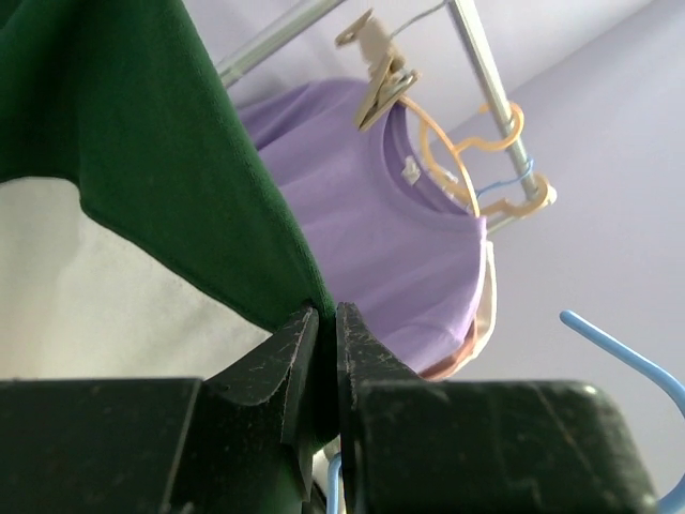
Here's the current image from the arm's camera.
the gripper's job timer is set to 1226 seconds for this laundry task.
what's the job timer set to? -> it's set to 1226 seconds.
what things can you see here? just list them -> dark gripper, green and white fabric, lavender t-shirt, hangers, metal rack, clip, pale wall
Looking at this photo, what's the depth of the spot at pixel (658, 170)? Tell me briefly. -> 69.2 centimeters, roughly.
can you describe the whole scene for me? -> a dark gripper is pinching a piece of green and off-white fabric in the foreground. behind it, a lavender t-shirt hangs on an orange-tan hanger from a metal rack, with a clip and some other hangers nearby. the wall behind is plain and pale.
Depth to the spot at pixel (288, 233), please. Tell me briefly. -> 13.8 centimeters, roughly.
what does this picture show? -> a gripper holding green and white cloth next to a metal clothes rack with a lavender shirt hanging on it.
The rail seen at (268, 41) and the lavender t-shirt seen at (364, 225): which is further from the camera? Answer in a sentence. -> I think the lavender t-shirt.
